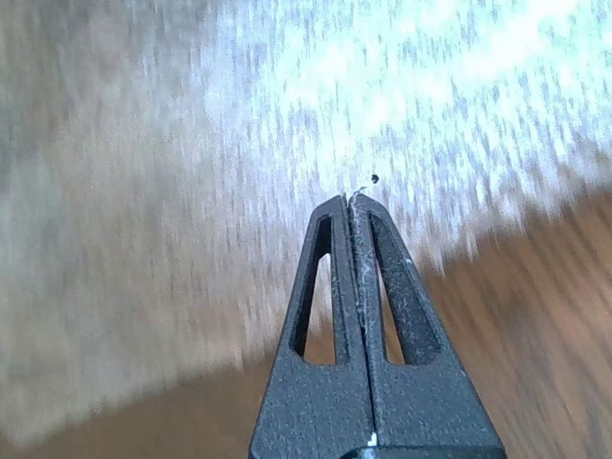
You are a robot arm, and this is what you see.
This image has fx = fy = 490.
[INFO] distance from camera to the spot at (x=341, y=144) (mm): 168
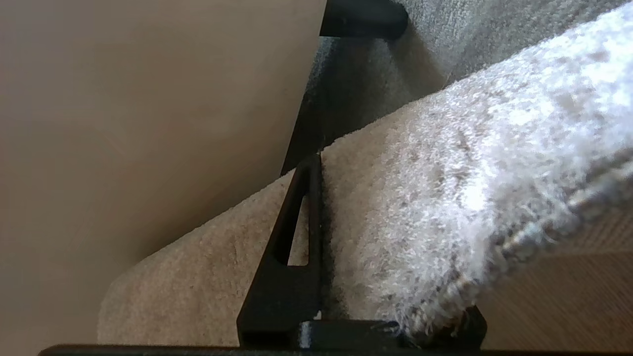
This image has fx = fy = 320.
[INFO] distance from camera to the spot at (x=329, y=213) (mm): 114
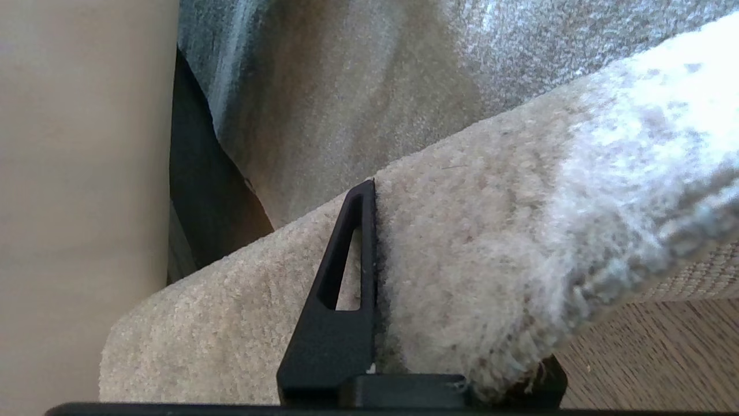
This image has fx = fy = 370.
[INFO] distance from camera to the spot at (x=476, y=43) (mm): 232
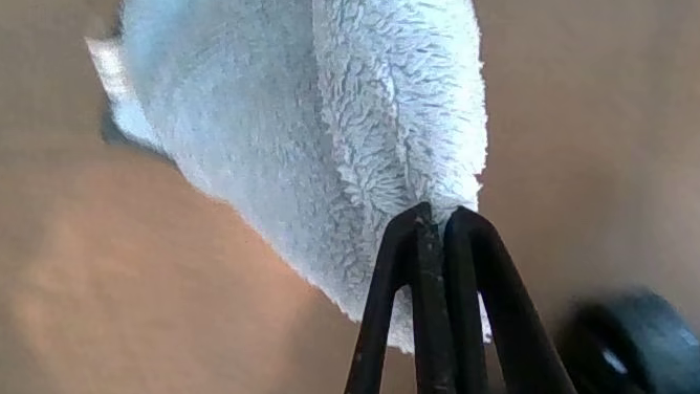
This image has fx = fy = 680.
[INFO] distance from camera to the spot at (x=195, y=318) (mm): 500
